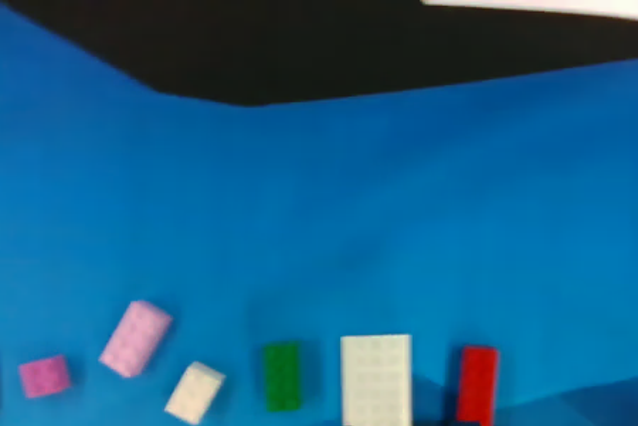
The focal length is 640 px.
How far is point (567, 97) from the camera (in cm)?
30.4
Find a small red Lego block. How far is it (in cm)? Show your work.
Location: (479, 357)
Edges: (460, 386), (495, 389)
Span in the image = √((495 - 460)² + (389 - 386)²) = 35 px
Actual span ≈ 1.7 cm
Depth = focal length · actual span / span in the image = 640 · 1.7 / 35 = 31.1 cm
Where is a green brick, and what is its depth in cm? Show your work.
Location: (281, 354)
Edges: (280, 342), (284, 411)
Span in the image = √((284 - 280)² + (411 - 342)²) = 69 px
Actual span ≈ 3.2 cm
Depth = focal length · actual span / span in the image = 640 · 3.2 / 69 = 29.7 cm
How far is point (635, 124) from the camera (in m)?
0.305
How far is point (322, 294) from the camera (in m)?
0.311
